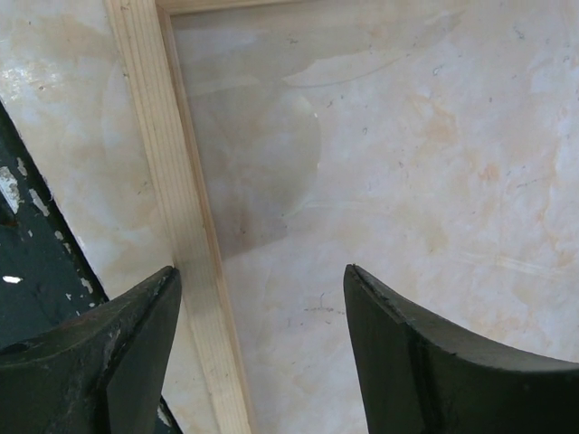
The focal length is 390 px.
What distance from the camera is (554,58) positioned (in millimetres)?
216

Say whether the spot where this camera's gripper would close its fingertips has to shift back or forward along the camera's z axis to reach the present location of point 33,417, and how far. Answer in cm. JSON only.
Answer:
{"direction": "back", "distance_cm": 9.4}

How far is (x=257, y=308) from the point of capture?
0.194 meters

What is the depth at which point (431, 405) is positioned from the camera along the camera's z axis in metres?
0.072

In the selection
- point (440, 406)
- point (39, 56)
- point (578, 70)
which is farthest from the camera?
point (578, 70)

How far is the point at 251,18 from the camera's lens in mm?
149

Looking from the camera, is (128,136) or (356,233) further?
(356,233)

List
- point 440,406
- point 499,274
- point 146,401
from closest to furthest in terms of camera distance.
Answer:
1. point 440,406
2. point 146,401
3. point 499,274

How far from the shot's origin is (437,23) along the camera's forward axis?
0.182 meters

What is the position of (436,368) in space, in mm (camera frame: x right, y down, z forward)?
(26, 27, 70)

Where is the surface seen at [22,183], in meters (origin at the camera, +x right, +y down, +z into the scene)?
(-0.096, -0.012, 0.136)

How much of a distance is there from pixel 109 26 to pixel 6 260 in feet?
0.308

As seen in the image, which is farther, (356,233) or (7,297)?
(356,233)

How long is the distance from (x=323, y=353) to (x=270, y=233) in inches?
3.29

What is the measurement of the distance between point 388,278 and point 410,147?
7.3 centimetres

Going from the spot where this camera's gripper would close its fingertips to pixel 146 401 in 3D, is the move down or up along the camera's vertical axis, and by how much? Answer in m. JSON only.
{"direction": "down", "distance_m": 0.029}

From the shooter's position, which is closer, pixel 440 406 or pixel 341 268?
pixel 440 406

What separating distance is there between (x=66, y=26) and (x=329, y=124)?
10.8cm

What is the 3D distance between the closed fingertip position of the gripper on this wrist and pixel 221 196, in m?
0.040

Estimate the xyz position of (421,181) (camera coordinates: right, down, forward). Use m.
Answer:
(0.069, -0.019, 0.208)

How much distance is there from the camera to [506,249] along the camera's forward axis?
253 millimetres

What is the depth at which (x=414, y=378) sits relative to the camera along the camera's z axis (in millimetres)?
80

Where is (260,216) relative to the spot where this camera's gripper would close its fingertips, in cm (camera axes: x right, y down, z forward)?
(-0.3, -2.2, 3.0)

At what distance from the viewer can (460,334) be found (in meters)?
0.086

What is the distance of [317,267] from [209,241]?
0.198 ft

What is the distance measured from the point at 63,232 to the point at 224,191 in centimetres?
6.5

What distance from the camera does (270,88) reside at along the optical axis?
0.528 ft
